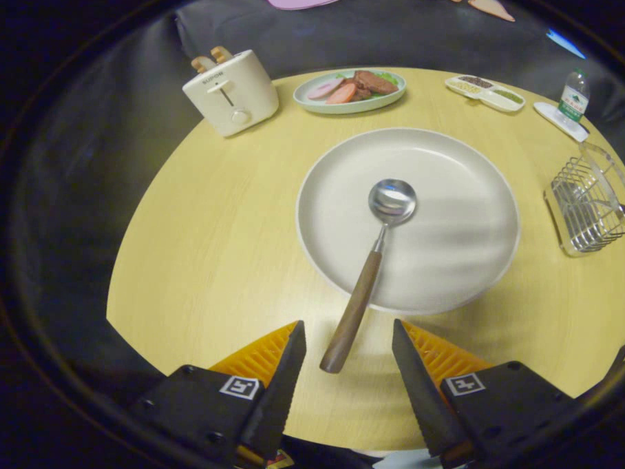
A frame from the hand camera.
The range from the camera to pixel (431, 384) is 6.2cm.
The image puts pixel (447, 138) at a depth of 19.9cm.
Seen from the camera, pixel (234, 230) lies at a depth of 26.9cm.
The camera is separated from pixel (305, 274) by 21.3cm.
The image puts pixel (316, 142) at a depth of 30.2cm.
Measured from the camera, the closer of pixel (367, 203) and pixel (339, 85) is pixel (367, 203).
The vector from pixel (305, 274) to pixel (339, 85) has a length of 39.4cm.
